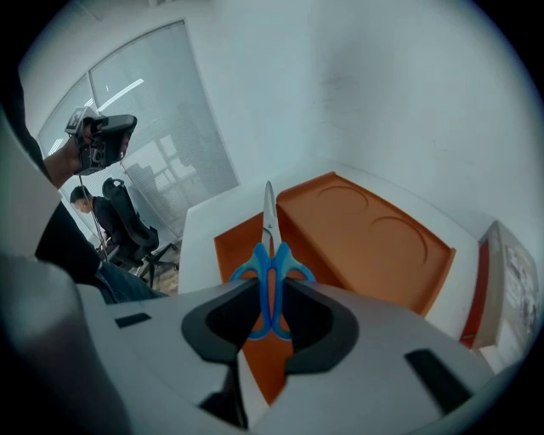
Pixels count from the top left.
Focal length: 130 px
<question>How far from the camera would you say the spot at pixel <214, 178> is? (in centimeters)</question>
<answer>131.8cm</answer>
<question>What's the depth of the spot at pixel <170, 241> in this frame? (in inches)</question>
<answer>58.8in</answer>
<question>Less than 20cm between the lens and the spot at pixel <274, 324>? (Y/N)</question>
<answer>Y</answer>
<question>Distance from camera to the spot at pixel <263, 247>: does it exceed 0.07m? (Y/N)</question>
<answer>Y</answer>
